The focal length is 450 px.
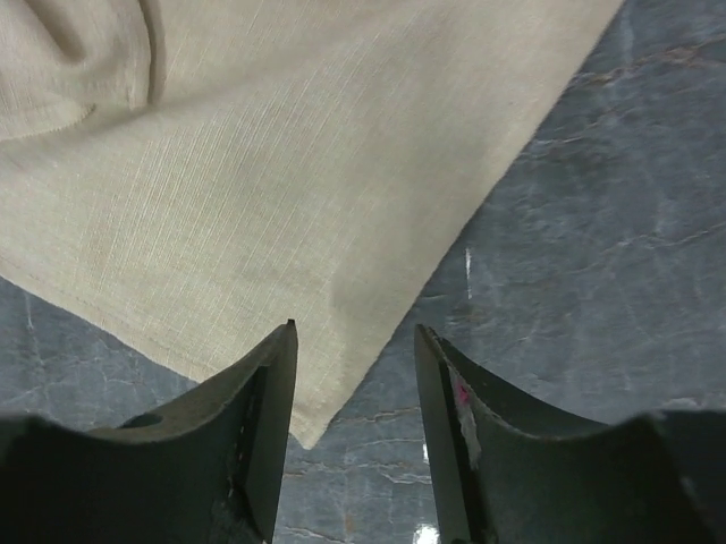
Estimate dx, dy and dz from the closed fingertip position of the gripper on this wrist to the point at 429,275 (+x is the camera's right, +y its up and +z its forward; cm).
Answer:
(2.8, 2.0, 2.3)

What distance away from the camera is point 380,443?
188mm

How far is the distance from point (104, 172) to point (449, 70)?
0.14 m

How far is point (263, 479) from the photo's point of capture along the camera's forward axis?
9.5 cm

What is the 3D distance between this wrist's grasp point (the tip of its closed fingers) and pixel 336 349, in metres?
0.04

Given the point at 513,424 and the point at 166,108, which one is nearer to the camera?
the point at 513,424

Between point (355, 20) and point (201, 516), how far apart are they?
0.16 meters

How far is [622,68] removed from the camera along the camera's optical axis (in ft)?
0.50

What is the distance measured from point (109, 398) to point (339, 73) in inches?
6.73

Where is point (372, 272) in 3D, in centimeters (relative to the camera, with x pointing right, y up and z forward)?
(0.5, 0.0, 17.4)

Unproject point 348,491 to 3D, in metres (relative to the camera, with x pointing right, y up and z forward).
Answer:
(-0.005, -0.096, 0.194)

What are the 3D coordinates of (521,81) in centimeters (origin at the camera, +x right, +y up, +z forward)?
(5.6, 6.7, 15.5)

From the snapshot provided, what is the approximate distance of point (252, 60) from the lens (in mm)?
163

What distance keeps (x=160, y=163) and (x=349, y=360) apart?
10.9 cm

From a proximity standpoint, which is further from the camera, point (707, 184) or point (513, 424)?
point (707, 184)

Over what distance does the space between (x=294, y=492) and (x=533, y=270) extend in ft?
0.46

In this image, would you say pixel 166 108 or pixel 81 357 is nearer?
pixel 166 108

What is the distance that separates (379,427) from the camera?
18.7 centimetres

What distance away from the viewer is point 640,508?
0.04m

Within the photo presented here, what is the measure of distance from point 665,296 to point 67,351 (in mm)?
249

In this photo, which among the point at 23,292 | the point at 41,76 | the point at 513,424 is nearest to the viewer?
the point at 513,424

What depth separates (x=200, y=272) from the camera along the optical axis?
0.18 metres

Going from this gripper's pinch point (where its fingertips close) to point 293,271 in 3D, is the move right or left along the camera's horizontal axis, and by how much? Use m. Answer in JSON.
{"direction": "left", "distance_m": 0.025}

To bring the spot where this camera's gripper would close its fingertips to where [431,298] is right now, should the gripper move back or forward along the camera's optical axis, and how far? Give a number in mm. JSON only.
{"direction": "forward", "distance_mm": 26}

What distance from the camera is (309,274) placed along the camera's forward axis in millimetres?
177

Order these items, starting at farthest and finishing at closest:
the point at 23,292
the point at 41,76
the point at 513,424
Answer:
the point at 23,292
the point at 41,76
the point at 513,424

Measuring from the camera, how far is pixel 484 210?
0.17 m
